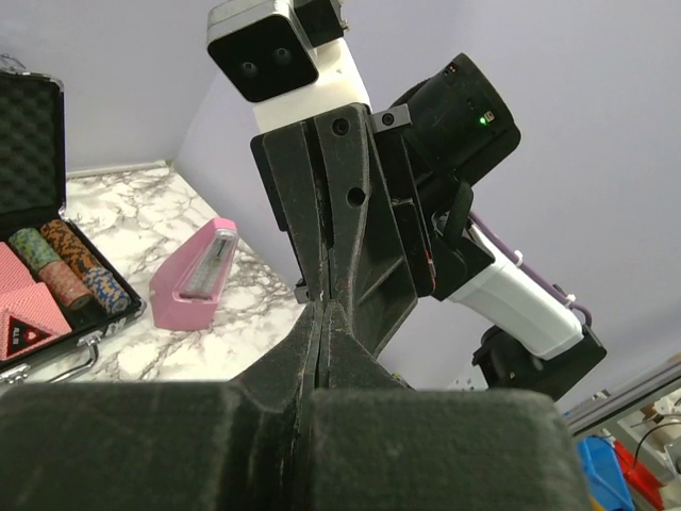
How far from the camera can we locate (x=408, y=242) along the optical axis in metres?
0.21

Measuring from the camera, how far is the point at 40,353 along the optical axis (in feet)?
1.66

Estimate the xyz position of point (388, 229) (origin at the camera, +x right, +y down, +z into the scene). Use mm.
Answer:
(21, -15, 194)

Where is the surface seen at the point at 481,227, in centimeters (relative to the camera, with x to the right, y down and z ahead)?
(12.2, -2.9, 36.7)

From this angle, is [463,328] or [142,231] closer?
[142,231]

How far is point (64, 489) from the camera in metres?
0.03

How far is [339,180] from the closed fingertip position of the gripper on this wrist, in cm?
6.2

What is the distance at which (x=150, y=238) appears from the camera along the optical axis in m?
0.80

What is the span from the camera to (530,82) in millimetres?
673

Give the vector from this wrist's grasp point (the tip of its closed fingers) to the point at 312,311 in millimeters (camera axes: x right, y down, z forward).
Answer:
(-4, -2, -15)

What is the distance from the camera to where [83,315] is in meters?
0.59

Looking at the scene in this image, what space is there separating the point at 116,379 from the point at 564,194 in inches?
29.89

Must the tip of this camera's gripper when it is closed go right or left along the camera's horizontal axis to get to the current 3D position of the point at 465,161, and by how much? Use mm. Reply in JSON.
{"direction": "right", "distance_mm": 87}

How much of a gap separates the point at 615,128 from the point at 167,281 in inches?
29.70

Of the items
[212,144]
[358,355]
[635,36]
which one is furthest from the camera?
[212,144]

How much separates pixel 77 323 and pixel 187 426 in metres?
0.66

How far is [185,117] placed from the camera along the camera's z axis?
3.087 feet

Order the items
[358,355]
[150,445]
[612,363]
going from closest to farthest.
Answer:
[150,445] → [358,355] → [612,363]

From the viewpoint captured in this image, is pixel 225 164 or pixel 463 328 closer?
pixel 463 328

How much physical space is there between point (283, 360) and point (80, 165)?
0.89m

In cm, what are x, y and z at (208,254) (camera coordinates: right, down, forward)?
(-20.6, -0.9, 63.3)

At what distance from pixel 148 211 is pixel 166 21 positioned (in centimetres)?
35.1

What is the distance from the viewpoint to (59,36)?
23.47 inches

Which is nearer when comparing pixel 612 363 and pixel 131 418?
pixel 131 418

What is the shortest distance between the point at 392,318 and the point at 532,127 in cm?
62.8

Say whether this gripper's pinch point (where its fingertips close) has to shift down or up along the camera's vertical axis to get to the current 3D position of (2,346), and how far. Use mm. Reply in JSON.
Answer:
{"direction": "down", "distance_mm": 86}

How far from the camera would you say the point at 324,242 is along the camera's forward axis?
0.583 ft
